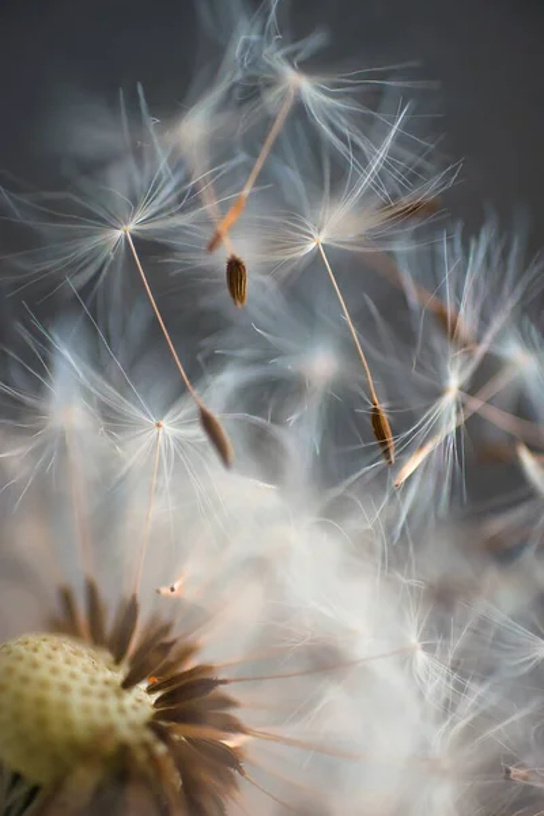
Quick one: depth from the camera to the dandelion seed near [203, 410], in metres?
0.070
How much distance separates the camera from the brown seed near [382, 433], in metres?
0.073
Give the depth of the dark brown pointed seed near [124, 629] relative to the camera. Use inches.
2.8
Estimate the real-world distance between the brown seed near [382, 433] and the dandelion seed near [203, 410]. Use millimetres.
10
